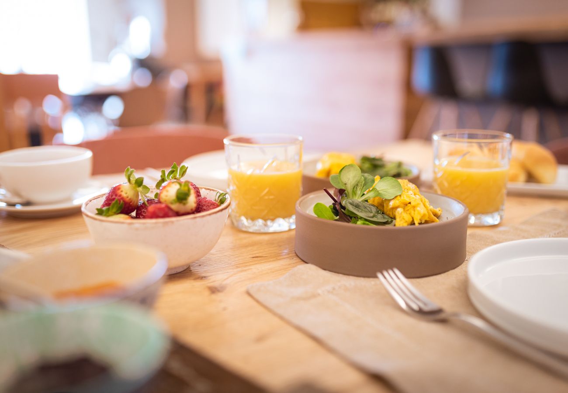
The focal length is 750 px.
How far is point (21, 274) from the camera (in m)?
0.535
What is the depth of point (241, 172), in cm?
82.0
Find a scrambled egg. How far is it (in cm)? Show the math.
Pixel: (407, 206)
Edge pixels: (369, 199), (439, 215)
Size in the image = √((439 − 369)² + (215 − 199)²) = 72 px
Actual size ≈ 6.6 cm
Depth = focal length × actual size ÷ size in the image = 750 × 6.6 ÷ 72 = 68.8 cm
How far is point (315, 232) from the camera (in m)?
0.688
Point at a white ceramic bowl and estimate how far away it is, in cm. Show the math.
Pixel: (163, 231)
Edge pixels: (87, 225), (219, 234)
Size in the image = √((219 − 87)² + (234 − 225)²) = 132 px
Actual size ≈ 11.5 cm
Depth = focal length × actual size ÷ size in the image = 750 × 11.5 ÷ 132 = 65.3 cm
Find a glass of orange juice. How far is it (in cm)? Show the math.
Pixel: (263, 180)
Edge pixels: (263, 134), (264, 232)
Size in the image = √((264 − 263)² + (232 − 134)²) = 98 px
Actual size ≈ 10.7 cm
Depth = focal length × actual size ÷ size in the image = 750 × 10.7 ÷ 98 = 81.9 cm
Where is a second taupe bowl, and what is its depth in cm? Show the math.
Pixel: (382, 242)
Edge pixels: (295, 240), (464, 242)
Size in the image = √((464 − 295)² + (242 − 240)²) = 169 px
Actual size ≈ 15.0 cm
Depth = focal length × actual size ÷ size in the image = 750 × 15.0 ÷ 169 = 66.6 cm
